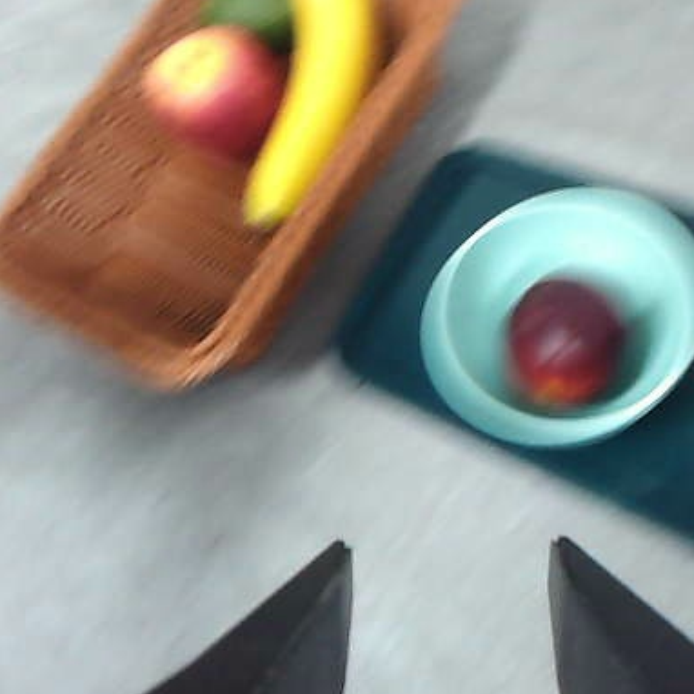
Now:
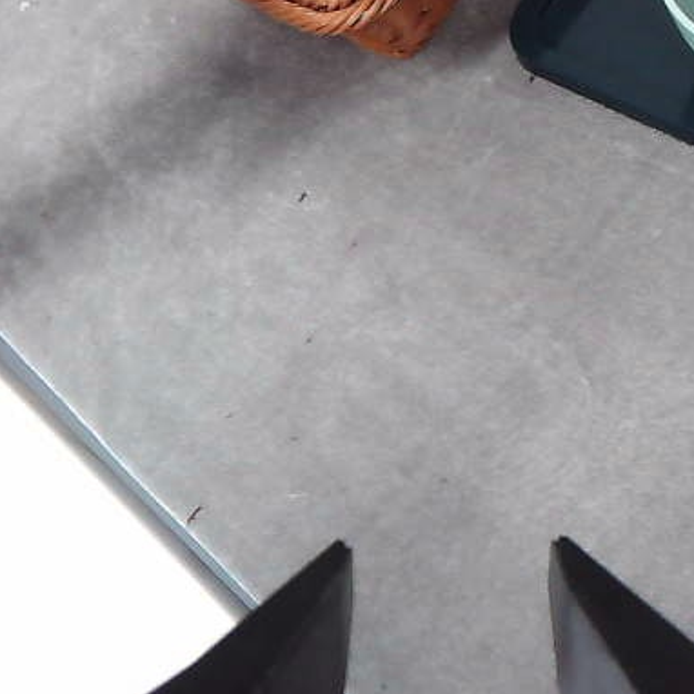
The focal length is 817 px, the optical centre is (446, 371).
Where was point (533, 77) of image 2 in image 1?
[362, 382]
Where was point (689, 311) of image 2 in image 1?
[503, 595]
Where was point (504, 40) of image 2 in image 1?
[334, 350]
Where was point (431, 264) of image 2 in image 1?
[289, 558]
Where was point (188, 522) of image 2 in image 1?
out of view
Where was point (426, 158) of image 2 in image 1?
[276, 458]
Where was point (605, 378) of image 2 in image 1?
[443, 660]
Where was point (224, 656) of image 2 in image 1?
on the gripper
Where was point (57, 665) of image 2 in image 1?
out of view
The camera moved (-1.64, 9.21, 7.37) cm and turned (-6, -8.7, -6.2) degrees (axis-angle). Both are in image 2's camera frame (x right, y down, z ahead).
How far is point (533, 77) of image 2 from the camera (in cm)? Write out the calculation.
Match in image 1: (362, 382)
Lens distortion: small
Corrected for the turn = (362, 382) rotated by (6, 8.7, 6.2) degrees = (490, 294)
Disparity in y = 294 − 77 = 217 px
Pixels from centre = 294 − 371 = -77 px
Depth = (focal length × move down − pixels from centre × move ahead) ÷ disparity = (817 × 9.21 − (-77) × 7.37) ÷ 217 = (7524.57 − (-567.49)) ÷ 217 = 8092.06 ÷ 217 = 37.3 cm
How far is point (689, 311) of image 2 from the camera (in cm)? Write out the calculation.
Match in image 1: (503, 595)
Lens distortion: small
Corrected for the turn = (503, 595) rotated by (6, 8.7, 6.2) degrees = (607, 520)
Disparity in y = 520 − 311 = 209 px
Pixels from centre = 520 − 371 = 149 px
Depth = (focal length × move down − pixels from centre × move ahead) ÷ disparity = (817 × 9.21 − 149 × 7.37) ÷ 209 = (7524.57 − 1098.13) ÷ 209 = 6426.44 ÷ 209 = 30.7 cm
